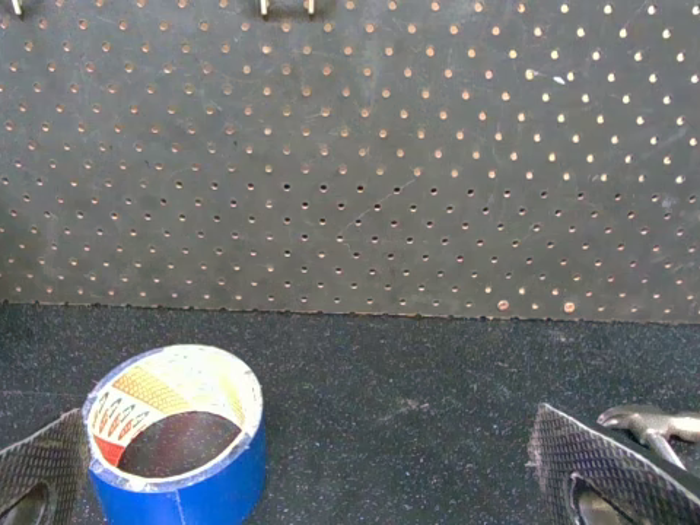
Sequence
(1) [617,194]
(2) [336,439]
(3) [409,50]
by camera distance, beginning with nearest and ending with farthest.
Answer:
(2) [336,439], (3) [409,50], (1) [617,194]

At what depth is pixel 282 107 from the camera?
310mm

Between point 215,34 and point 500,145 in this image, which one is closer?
point 215,34

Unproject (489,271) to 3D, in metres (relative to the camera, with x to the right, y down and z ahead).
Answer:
(0.103, 0.007, 0.366)

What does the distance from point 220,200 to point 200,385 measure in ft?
0.44

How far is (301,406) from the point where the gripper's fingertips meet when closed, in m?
0.21

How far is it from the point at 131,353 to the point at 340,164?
0.653ft

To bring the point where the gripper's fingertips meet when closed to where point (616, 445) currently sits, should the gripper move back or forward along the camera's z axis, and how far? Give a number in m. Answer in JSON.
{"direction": "back", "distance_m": 0.019}

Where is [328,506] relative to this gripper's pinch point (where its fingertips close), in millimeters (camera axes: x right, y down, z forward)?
(-3, 93, 142)

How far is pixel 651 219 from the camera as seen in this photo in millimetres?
351

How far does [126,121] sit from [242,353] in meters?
0.18

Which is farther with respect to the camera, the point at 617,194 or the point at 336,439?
the point at 617,194

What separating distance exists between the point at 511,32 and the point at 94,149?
0.28 metres

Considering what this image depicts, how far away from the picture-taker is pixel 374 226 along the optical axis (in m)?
0.35

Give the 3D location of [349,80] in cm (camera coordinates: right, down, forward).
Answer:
(-0.1, -11.5, 30.4)

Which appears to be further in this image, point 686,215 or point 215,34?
point 686,215

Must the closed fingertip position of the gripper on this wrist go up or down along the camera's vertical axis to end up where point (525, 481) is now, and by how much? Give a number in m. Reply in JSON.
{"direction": "down", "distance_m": 0.086}

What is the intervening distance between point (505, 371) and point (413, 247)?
0.350 feet

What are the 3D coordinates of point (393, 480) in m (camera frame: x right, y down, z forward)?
(0.022, 0.117, 0.256)

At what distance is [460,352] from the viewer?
35.0cm

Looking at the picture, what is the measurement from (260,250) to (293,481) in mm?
168

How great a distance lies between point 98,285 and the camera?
36.6 cm

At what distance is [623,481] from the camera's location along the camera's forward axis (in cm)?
7.4

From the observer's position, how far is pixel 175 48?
0.960 feet

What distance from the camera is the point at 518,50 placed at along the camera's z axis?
29.9cm

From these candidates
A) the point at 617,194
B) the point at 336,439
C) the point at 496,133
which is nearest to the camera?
the point at 336,439

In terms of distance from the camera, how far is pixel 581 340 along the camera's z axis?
1.214ft
